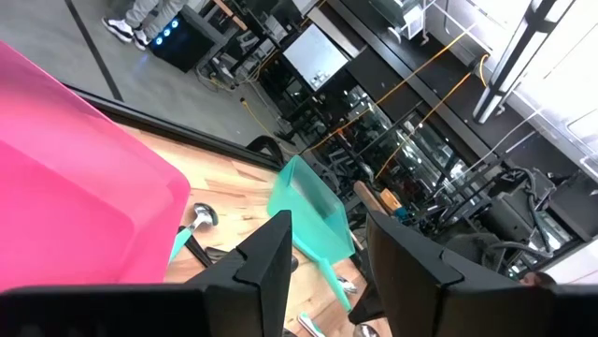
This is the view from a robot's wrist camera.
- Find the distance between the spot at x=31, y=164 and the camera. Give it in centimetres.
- about 24.8 centimetres
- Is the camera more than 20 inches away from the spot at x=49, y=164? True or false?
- false
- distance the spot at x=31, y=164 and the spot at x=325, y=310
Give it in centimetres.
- about 41.4 centimetres
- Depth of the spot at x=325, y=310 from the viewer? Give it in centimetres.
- about 47.7 centimetres
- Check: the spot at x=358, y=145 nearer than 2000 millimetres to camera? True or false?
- false
